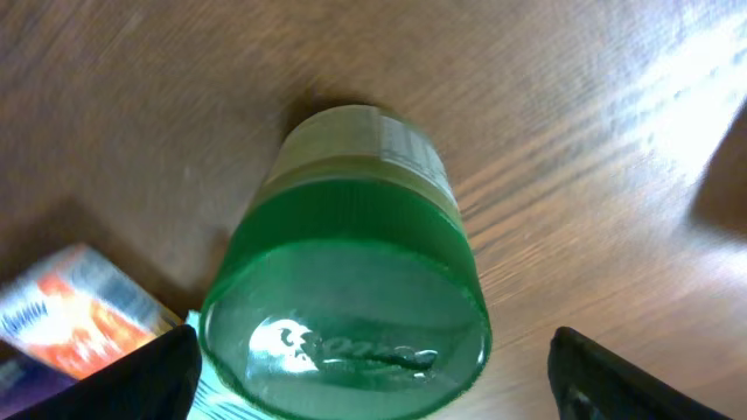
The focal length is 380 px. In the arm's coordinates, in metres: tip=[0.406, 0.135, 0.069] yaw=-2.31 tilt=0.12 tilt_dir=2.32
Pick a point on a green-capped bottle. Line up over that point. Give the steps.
Green-capped bottle: pixel (346, 324)
Spot straight below the gripper: (369, 348)
Gap right in the image ≈ -0.005 m
Gap up in the image ≈ 0.016 m
Image right, in the arm's axes = (cos(yaw), sin(yaw)) = (cos(-2.31), sin(-2.31)) = (-0.674, -0.739)
Image up, in the arm's axes = (-sin(yaw), cos(yaw)) = (0.739, -0.674)
Move = gap right · image right + gap up · image up = -0.005 · (-0.674, -0.739) + 0.016 · (0.739, -0.674) = (0.015, -0.007) m
Goal = tip + move = (0.406, 0.135) + (0.015, -0.007) = (0.421, 0.128) m
Length of the move = √(0.015² + (-0.007)²) = 0.017 m
Already lined up (within 0.02 m)? 0.017 < 0.02, so yes
